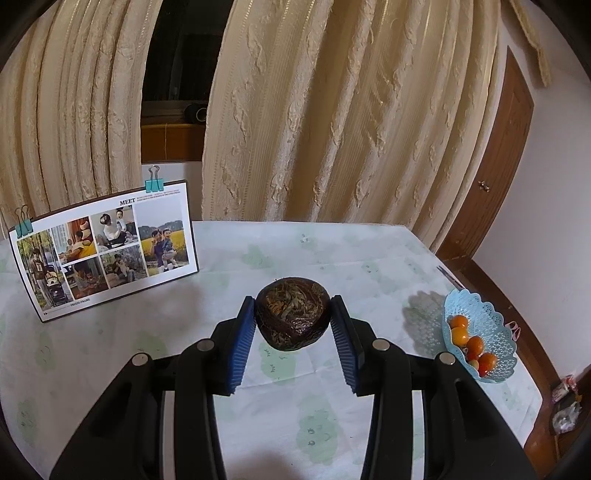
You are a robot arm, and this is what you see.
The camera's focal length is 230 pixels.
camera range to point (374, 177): 84cm
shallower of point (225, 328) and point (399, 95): point (225, 328)
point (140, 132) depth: 43cm
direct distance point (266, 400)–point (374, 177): 84cm
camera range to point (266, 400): 21cm
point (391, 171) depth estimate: 80cm
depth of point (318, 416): 20cm
